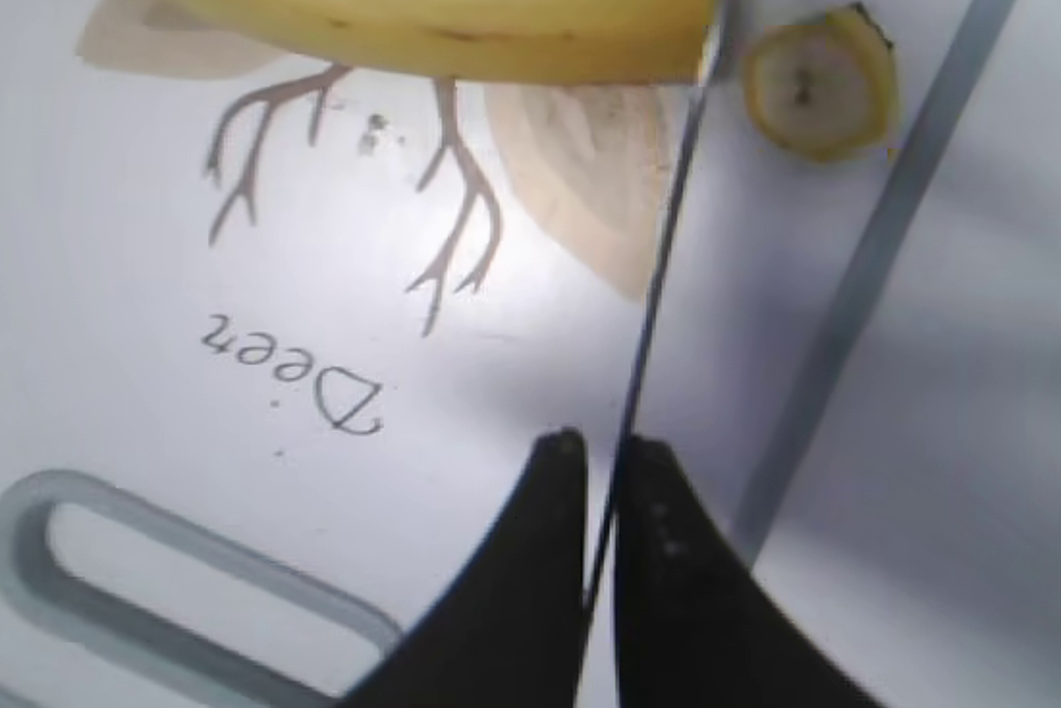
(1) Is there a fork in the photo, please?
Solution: No, there is no fork in view.
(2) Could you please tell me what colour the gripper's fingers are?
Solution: The gripper's fingers are black.
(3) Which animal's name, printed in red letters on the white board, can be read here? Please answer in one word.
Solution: Deer, though the letters are dark grey, not red.
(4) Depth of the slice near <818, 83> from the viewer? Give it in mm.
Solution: 211
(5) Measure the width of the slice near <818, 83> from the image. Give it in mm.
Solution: 34
